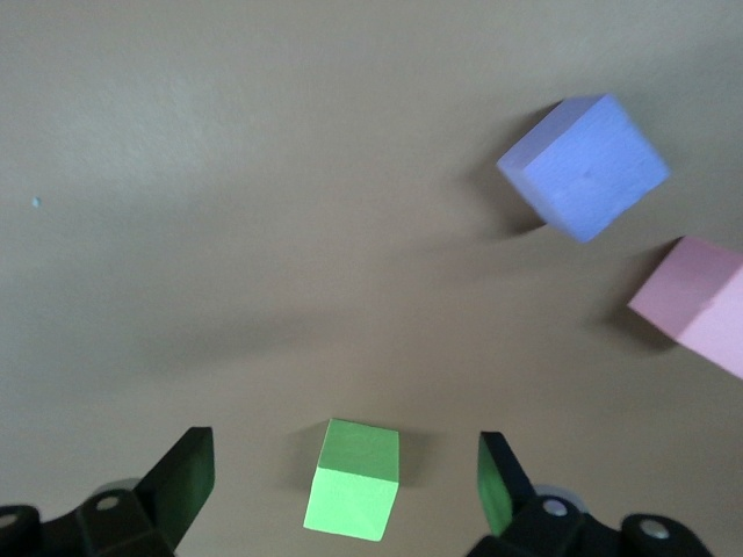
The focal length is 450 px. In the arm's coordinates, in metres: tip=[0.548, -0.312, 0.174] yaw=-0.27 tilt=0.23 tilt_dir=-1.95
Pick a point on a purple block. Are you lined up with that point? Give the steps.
Purple block: pixel (690, 298)
Where the gripper would land: (366, 290)
Gap right in the picture ≈ 0.208 m
Gap up in the picture ≈ 0.008 m
Picture right, in the arm's axes = (cos(yaw), sin(yaw)) = (cos(-0.27), sin(-0.27)) = (0.964, -0.267)
Picture up, in the arm's axes = (-sin(yaw), cos(yaw)) = (0.267, 0.964)
Move = gap right × picture right + gap up × picture up = 0.208 × (0.964, -0.267) + 0.008 × (0.267, 0.964) = (0.203, -0.048) m
Goal = tip + move = (0.548, -0.312) + (0.203, -0.048) = (0.751, -0.360) m
Distance to move = √(0.203² + (-0.048)²) = 0.209 m
Lined up (within 0.02 m)? 0.209 ≥ 0.02, so no
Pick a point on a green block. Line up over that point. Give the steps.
Green block: pixel (356, 475)
Where the gripper would land: (366, 290)
Gap right in the picture ≈ -0.008 m
Gap up in the picture ≈ -0.122 m
Picture right, in the arm's axes = (cos(yaw), sin(yaw)) = (cos(-0.27), sin(-0.27)) = (0.964, -0.267)
Picture up, in the arm's axes = (-sin(yaw), cos(yaw)) = (0.267, 0.964)
Move = gap right × picture right + gap up × picture up = -0.008 × (0.964, -0.267) + (-0.122) × (0.267, 0.964) = (-0.040, -0.115) m
Goal = tip + move = (0.548, -0.312) + (-0.040, -0.115) = (0.508, -0.427) m
Distance to move = √((-0.040)² + (-0.115)²) = 0.122 m
Lined up before moving (within 0.02 m)? 0.122 ≥ 0.02, so no
